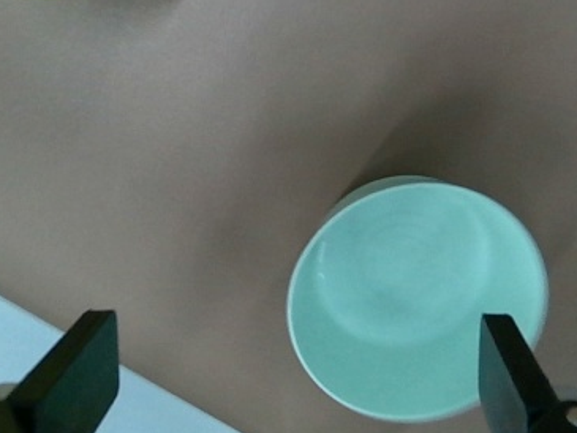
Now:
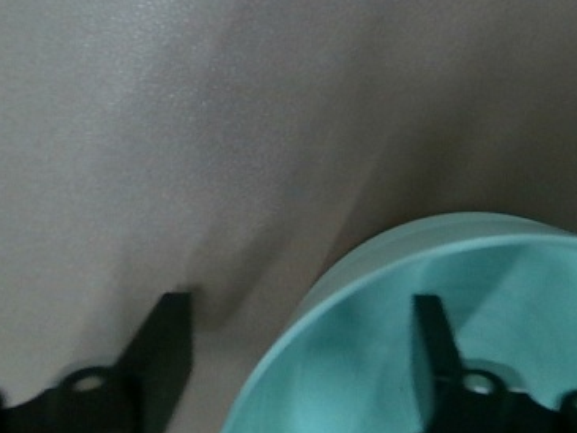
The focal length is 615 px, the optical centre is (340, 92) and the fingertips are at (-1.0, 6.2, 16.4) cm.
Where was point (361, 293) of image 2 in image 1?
[355, 210]
